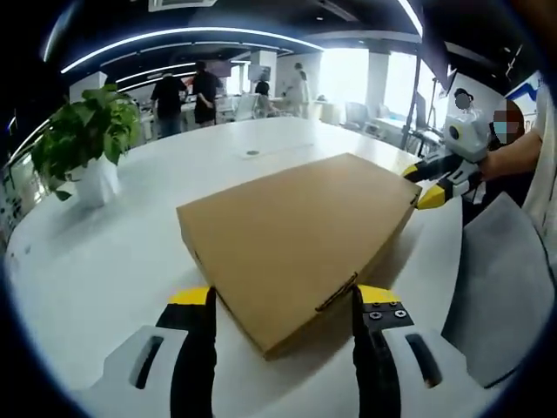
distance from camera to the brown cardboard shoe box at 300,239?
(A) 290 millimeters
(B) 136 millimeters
(B)
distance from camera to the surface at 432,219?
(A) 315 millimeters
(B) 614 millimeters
(A)
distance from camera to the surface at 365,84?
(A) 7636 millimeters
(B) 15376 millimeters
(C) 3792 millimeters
(C)
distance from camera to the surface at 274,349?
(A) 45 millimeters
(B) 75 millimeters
(B)
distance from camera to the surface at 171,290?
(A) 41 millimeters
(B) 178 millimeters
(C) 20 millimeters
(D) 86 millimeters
(B)
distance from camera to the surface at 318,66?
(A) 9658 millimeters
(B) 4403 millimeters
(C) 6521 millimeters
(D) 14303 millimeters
(B)
